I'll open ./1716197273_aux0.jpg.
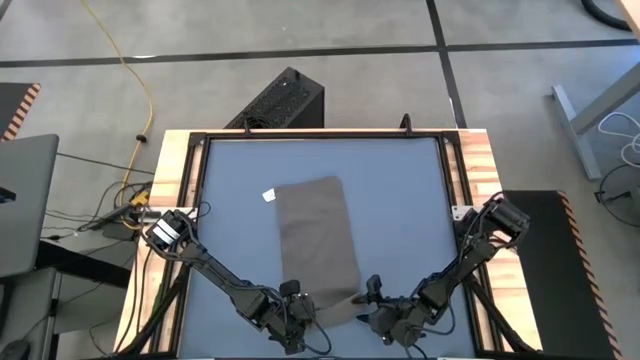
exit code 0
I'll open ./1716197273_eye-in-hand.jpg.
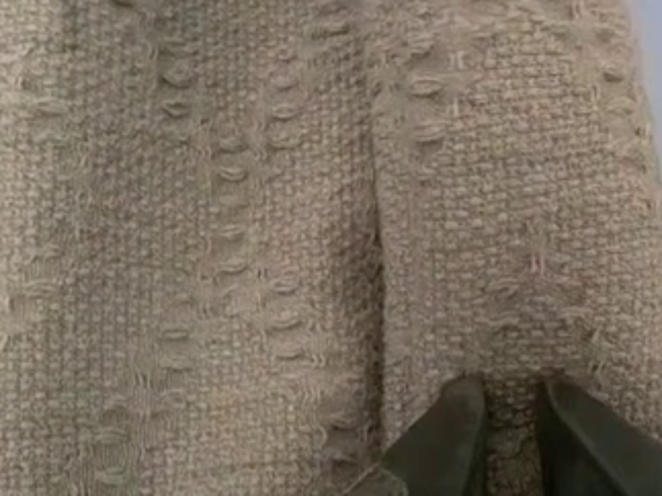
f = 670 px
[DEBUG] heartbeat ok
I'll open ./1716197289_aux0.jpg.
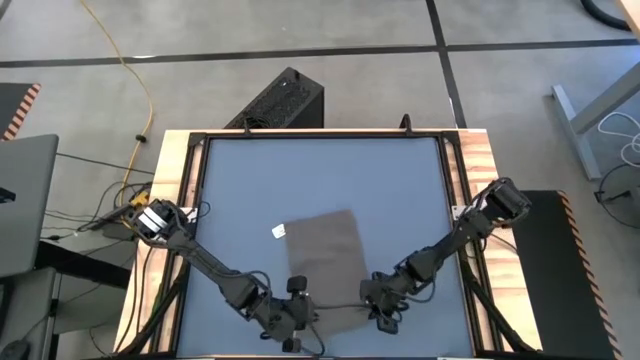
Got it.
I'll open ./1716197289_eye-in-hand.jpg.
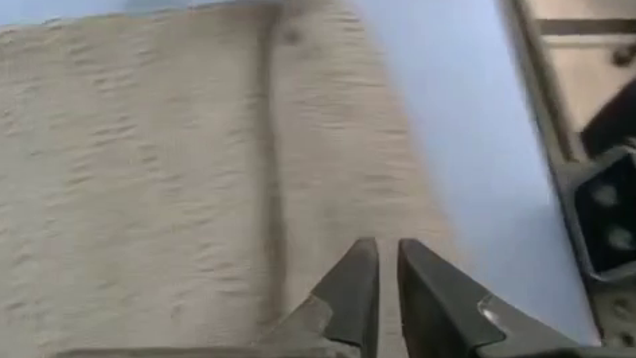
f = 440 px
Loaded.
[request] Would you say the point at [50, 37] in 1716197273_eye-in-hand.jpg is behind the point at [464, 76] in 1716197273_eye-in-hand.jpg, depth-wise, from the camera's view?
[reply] yes
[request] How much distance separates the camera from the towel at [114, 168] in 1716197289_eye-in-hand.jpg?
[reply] 7.8 inches
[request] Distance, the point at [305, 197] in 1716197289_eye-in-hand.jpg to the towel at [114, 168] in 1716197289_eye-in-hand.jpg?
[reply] 3.4 inches
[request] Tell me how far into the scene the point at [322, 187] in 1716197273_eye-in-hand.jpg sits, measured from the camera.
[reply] 5.1 inches
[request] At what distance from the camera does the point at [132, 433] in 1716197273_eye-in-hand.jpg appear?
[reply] 4.8 inches
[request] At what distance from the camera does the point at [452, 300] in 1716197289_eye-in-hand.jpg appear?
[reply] 2.7 inches
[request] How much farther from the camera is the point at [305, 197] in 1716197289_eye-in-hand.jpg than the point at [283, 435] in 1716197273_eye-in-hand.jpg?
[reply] 2.8 inches
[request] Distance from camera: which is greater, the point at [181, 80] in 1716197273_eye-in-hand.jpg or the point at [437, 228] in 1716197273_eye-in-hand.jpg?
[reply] the point at [181, 80] in 1716197273_eye-in-hand.jpg
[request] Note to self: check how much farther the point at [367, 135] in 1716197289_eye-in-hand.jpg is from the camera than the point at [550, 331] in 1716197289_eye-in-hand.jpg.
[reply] 5.6 inches
